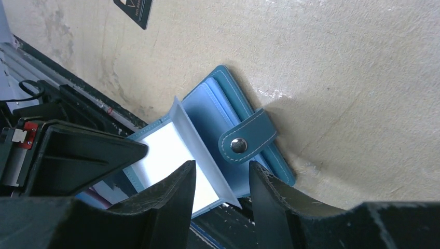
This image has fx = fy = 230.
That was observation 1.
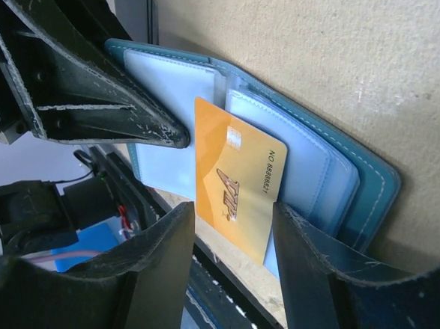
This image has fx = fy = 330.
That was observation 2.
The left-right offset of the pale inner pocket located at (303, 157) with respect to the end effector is 0.027 meters to the right.
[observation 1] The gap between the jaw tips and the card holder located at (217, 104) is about 0.048 meters.
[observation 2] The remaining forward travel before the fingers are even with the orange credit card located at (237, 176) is 0.019 meters.
